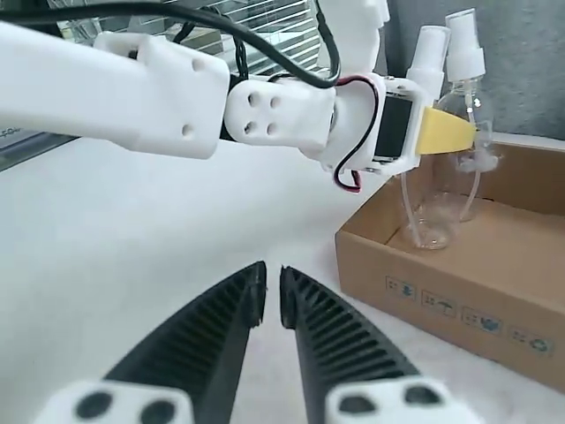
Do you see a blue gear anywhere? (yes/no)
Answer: no
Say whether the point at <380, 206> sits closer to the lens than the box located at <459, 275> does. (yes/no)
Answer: no
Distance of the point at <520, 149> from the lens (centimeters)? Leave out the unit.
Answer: 28.6
